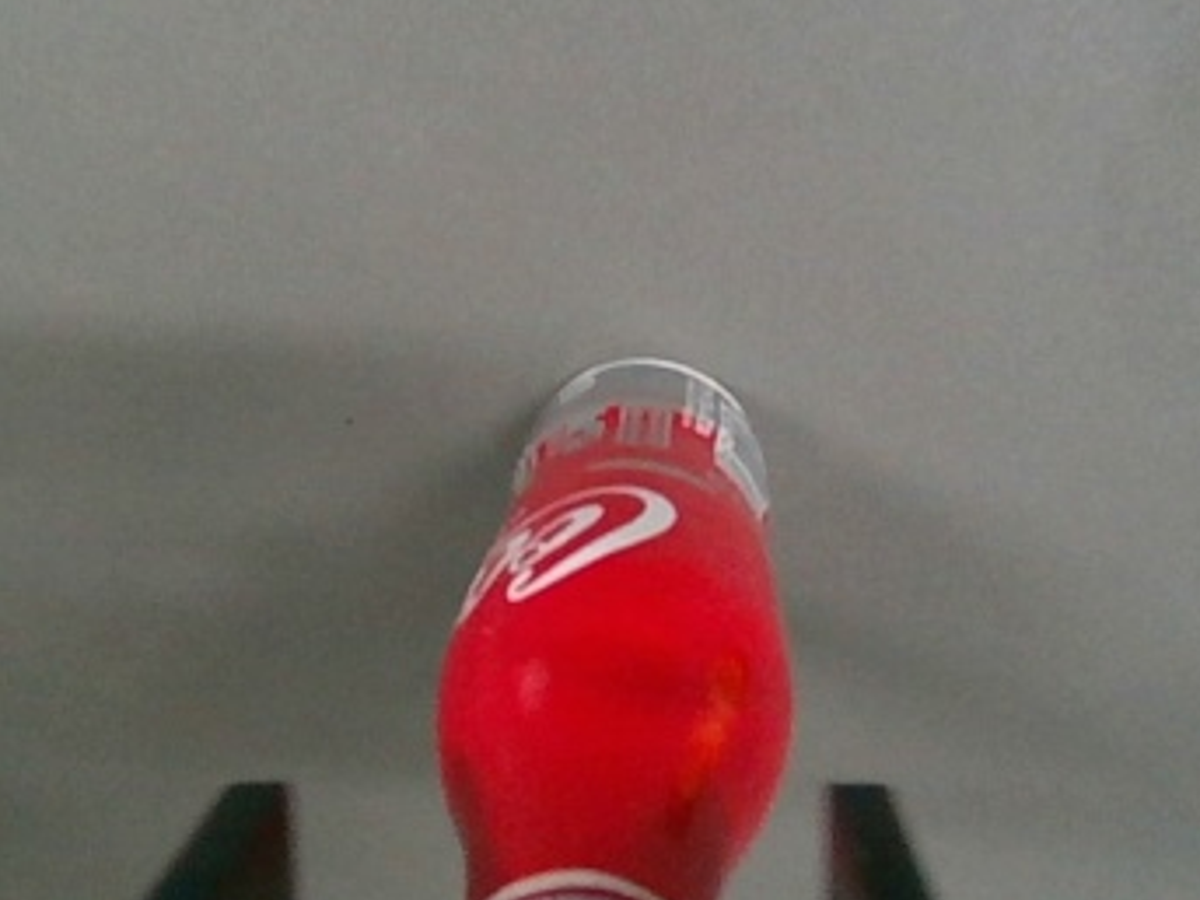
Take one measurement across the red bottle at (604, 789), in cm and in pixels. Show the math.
Real size ~ 4.2 cm
Endpoints: (447, 784), (772, 796)
Size in pixels = sqrt((772 - 447)**2 + (796 - 784)**2) = 325 px
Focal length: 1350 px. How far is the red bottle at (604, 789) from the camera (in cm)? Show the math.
Depth = focal length * real size / size in pixels = 1350 * 4.2 / 325 = 17.4 cm
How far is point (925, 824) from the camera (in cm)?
31.7
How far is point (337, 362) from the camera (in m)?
0.293
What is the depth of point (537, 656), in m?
0.175
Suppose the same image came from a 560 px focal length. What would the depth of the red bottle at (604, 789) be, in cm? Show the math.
Depth = focal length * real size / size in pixels = 560 * 4.2 / 325 = 7.2 cm
